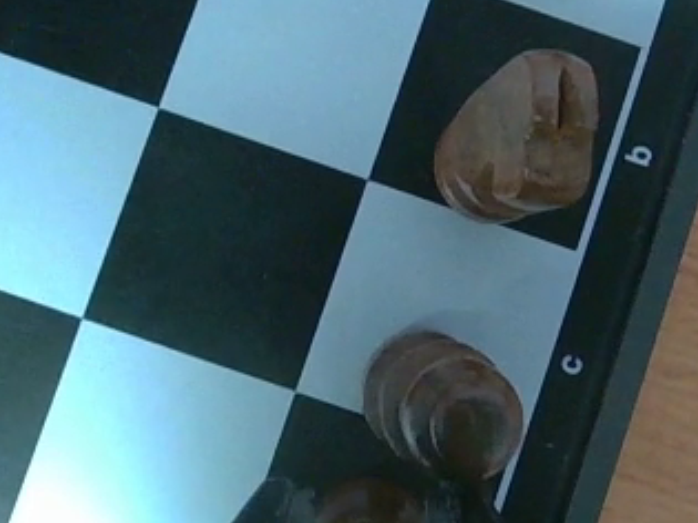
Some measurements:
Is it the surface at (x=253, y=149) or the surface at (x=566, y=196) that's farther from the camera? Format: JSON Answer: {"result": "surface at (x=253, y=149)"}
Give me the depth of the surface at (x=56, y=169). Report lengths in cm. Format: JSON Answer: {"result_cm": 12.3}
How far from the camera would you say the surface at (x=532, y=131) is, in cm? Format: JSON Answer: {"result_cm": 8.8}
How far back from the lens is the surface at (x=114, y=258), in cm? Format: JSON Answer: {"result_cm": 12.3}
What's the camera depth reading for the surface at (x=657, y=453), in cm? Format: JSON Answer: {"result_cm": 14.1}
